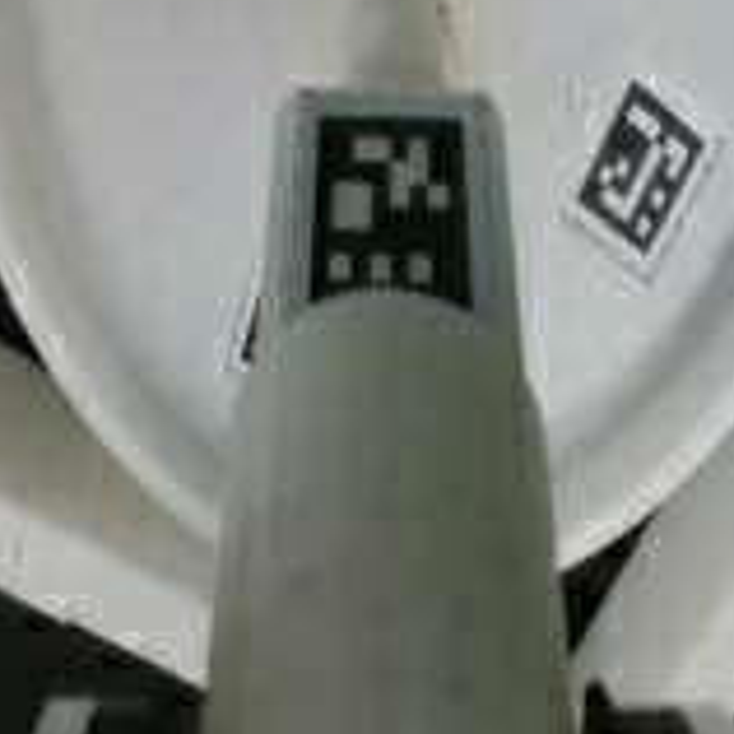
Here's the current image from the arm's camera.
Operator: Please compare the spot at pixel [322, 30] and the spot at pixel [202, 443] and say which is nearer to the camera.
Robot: Weighing the spot at pixel [322, 30] against the spot at pixel [202, 443] for camera distance, the nearer is the spot at pixel [322, 30].
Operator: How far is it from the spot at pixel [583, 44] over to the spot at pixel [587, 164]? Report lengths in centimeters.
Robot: The estimated distance from the spot at pixel [587, 164] to the spot at pixel [583, 44] is 1.7 cm.
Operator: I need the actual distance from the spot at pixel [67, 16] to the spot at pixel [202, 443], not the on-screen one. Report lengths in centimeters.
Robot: The distance of the spot at pixel [67, 16] from the spot at pixel [202, 443] is about 7.1 cm.
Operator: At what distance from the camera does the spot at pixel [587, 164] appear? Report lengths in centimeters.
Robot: The camera sees the spot at pixel [587, 164] at a depth of 17.0 cm.
